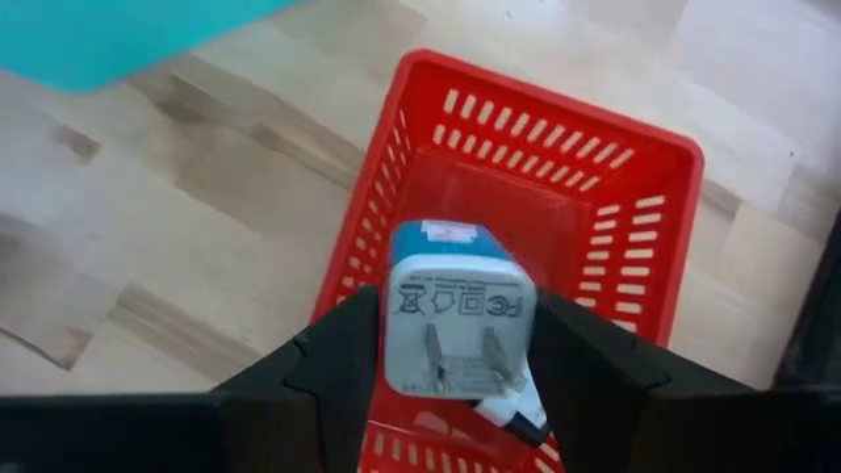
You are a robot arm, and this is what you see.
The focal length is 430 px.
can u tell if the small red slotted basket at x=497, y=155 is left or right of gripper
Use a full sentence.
Horizontally, the small red slotted basket at x=497, y=155 is offset from the gripper to the right.
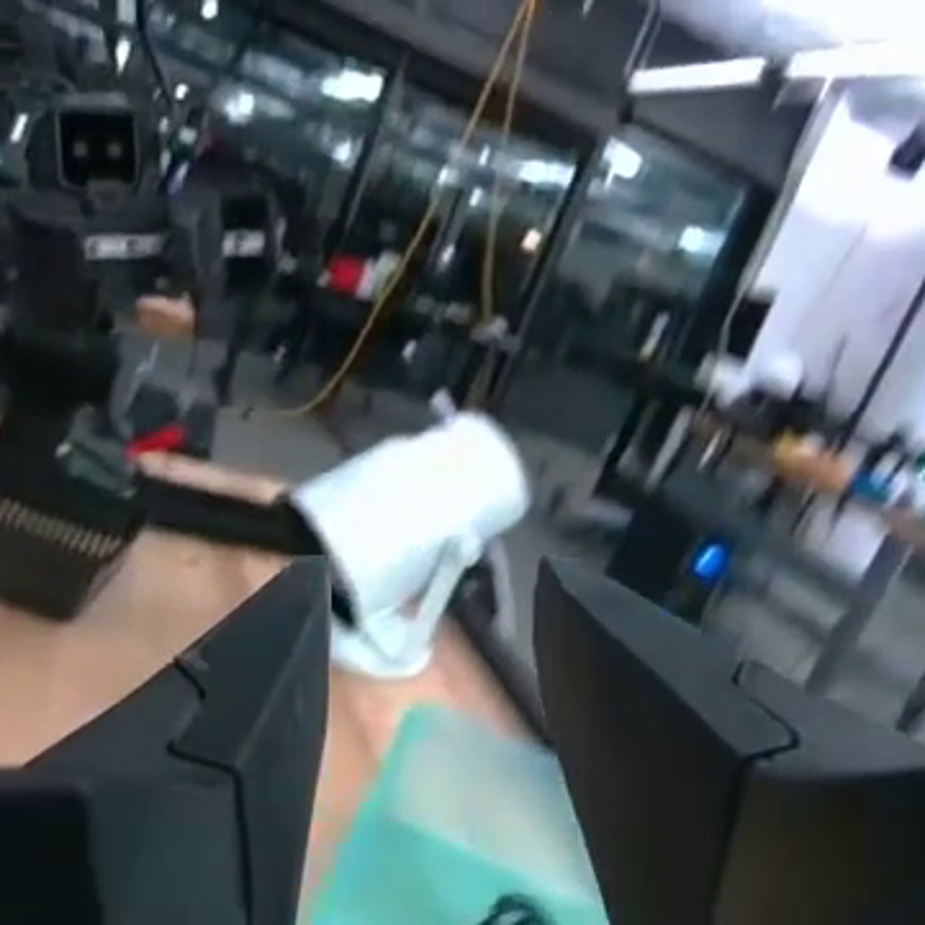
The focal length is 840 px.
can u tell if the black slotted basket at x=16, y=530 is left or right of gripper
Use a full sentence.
Horizontally, the black slotted basket at x=16, y=530 is offset from the gripper to the left.
